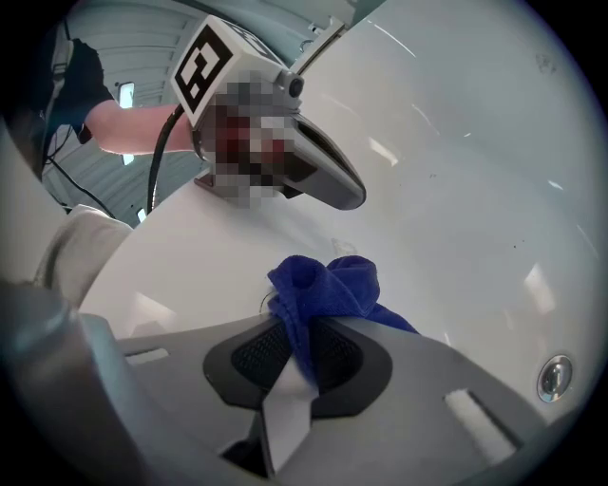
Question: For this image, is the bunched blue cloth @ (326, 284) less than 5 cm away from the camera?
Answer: no

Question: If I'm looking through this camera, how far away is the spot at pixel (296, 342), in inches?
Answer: 3.6 in

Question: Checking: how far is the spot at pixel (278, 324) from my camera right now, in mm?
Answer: 84 mm

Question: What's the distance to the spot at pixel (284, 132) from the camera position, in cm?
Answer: 8.7 cm

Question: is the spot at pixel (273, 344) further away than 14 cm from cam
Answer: no

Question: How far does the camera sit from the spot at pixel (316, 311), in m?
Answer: 0.093 m

